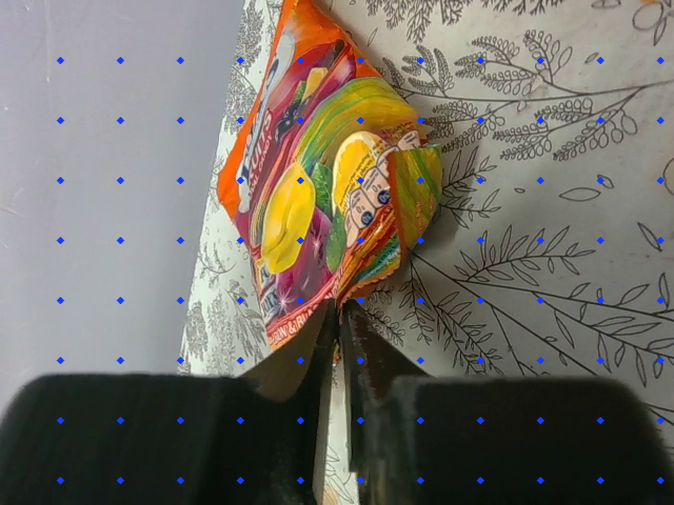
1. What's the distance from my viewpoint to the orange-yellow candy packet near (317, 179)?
About 14.4 cm
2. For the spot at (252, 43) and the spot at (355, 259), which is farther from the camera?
The spot at (252, 43)
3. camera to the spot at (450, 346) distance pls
About 13.2 cm
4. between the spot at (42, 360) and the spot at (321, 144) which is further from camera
The spot at (42, 360)
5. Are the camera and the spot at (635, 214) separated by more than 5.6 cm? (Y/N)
Y
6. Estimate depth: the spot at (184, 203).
About 38.4 cm
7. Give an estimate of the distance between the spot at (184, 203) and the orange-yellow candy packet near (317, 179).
About 27.8 cm
